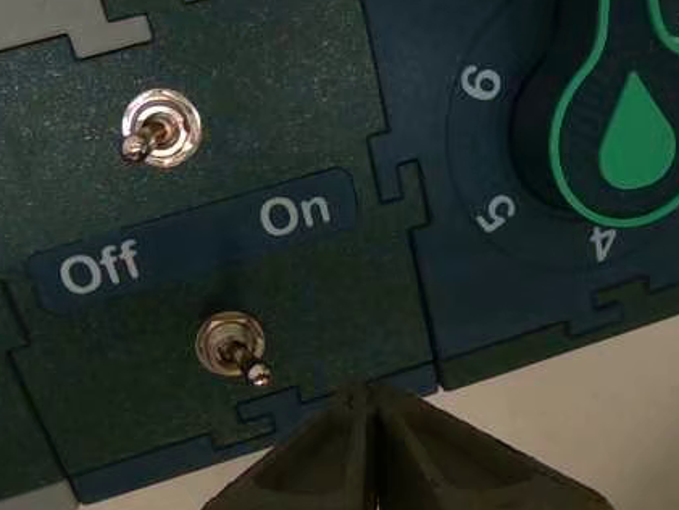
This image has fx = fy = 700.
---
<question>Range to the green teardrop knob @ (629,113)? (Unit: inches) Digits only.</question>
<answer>6.0</answer>
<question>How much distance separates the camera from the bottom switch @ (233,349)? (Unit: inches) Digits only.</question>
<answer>6.6</answer>
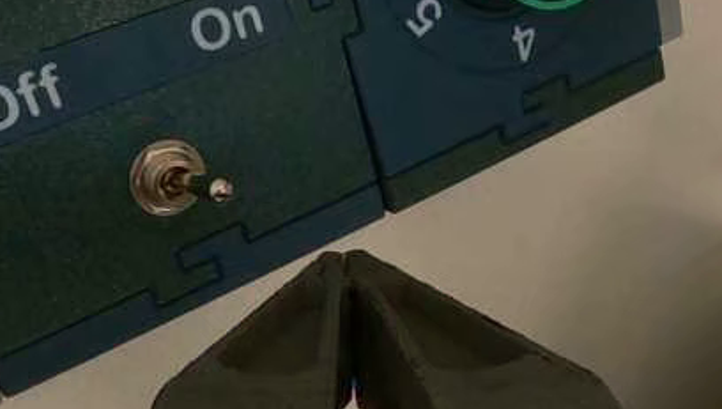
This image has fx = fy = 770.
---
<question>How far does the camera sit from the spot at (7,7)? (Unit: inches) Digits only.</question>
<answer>5.5</answer>
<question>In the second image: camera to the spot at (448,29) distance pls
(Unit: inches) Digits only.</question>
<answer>7.5</answer>
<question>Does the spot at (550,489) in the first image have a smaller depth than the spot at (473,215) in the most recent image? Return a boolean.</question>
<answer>True</answer>
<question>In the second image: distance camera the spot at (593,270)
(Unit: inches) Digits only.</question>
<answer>14.4</answer>
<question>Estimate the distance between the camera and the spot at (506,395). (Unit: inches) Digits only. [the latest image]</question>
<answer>3.4</answer>
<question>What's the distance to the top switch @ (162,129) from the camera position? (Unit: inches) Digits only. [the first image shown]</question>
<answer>6.0</answer>
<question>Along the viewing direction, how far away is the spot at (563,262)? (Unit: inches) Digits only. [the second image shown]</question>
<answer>14.0</answer>
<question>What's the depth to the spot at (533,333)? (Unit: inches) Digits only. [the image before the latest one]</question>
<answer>7.4</answer>
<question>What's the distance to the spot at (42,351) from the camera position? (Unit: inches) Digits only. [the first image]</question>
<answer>6.3</answer>
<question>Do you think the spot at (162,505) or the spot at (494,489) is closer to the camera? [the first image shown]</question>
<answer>spot at (494,489)</answer>
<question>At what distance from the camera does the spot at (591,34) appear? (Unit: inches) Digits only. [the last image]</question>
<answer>8.4</answer>
